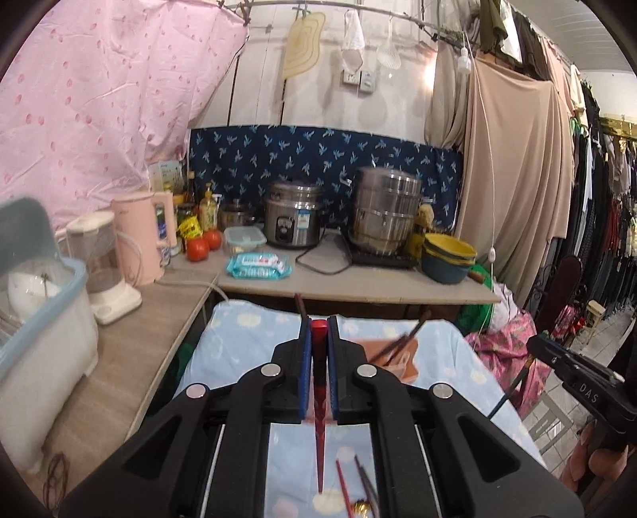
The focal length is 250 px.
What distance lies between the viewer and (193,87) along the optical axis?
77.7cm

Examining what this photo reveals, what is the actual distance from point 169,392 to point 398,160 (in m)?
1.278

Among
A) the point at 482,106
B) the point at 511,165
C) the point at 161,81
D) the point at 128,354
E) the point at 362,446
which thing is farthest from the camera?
the point at 511,165

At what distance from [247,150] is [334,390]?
3.966 feet

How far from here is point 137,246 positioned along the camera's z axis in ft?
1.637

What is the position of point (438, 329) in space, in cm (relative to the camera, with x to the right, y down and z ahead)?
(34.3, 20.4, 62.2)

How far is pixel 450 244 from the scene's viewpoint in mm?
959

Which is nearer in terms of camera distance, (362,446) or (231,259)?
(362,446)

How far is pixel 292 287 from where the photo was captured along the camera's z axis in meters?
0.718

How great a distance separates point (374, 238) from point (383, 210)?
0.113 meters

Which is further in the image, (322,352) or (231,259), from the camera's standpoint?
(231,259)

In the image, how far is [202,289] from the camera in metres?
0.592

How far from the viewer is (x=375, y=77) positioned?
104.1 cm

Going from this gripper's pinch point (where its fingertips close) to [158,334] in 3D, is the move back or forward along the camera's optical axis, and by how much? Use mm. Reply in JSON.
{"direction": "forward", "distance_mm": 279}

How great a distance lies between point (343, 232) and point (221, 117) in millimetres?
901

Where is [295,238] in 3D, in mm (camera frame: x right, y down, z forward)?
(-93, -78, 955)

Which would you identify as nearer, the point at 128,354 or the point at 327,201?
the point at 128,354

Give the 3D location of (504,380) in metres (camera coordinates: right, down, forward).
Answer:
(0.752, 0.497, 0.687)

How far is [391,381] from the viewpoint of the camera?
0.227 ft

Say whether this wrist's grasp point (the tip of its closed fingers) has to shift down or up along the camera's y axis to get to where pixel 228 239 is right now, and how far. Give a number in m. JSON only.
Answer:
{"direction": "up", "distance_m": 0.102}

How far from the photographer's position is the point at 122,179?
59.9 cm

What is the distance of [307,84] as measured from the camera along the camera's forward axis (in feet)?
3.442

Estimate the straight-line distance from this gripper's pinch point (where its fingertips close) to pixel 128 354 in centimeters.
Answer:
44.1

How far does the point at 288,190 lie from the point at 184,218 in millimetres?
453

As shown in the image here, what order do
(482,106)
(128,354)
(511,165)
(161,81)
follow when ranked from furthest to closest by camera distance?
(511,165)
(482,106)
(161,81)
(128,354)

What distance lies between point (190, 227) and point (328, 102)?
917 millimetres

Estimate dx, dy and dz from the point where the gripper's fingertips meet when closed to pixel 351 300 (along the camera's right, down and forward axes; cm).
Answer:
(9.8, 9.5, 61.0)
